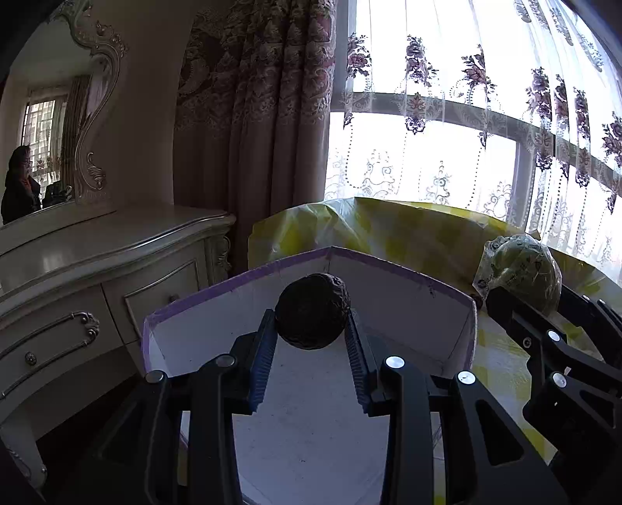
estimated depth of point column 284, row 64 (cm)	44.5
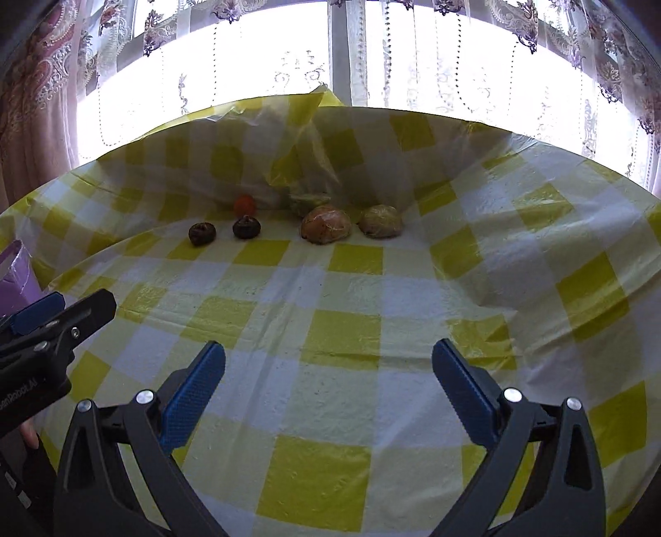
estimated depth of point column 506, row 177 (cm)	24.4
